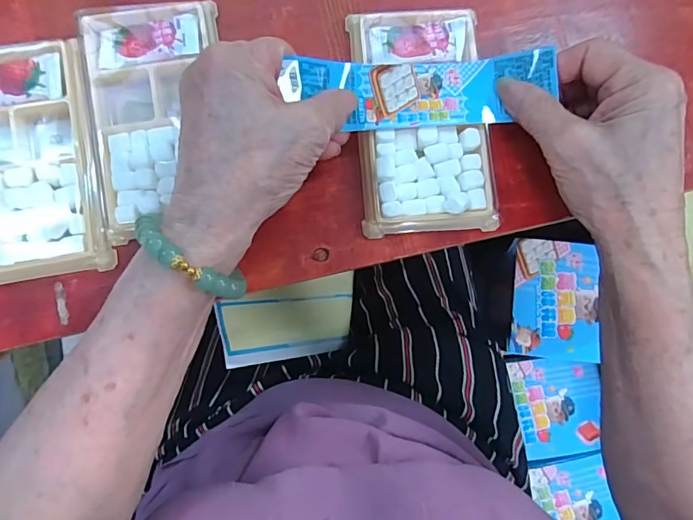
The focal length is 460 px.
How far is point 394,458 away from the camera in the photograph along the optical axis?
29.7 centimetres

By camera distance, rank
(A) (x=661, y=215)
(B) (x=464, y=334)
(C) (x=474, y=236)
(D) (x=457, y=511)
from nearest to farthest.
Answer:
1. (A) (x=661, y=215)
2. (D) (x=457, y=511)
3. (C) (x=474, y=236)
4. (B) (x=464, y=334)

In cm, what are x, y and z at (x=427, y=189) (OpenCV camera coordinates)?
(4.8, -4.1, 27.1)

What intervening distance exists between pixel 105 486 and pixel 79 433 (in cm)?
2.8

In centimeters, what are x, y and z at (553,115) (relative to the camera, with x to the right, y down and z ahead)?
(10.5, -7.4, 23.5)

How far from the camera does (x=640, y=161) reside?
0.212 m

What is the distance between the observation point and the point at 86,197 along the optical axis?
0.847ft

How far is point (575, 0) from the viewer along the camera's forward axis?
0.969 ft

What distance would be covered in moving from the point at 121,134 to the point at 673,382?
328 mm

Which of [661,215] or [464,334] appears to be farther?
[464,334]

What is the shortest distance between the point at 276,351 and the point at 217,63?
0.245 m

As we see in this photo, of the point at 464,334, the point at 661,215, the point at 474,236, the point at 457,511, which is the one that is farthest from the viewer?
the point at 464,334

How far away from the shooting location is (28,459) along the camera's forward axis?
19.1cm

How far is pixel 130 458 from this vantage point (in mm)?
206

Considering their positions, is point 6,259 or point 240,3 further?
point 240,3

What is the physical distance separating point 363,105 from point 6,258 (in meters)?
0.217

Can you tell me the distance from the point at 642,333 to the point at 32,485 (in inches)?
11.37

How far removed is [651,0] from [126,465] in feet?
1.328

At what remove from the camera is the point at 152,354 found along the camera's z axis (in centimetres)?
19.6

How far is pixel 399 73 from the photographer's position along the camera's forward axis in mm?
267

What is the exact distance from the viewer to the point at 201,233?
19.3 cm

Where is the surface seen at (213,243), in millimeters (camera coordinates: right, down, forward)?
(-56, -7, 194)

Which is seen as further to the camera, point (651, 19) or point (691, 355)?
point (651, 19)
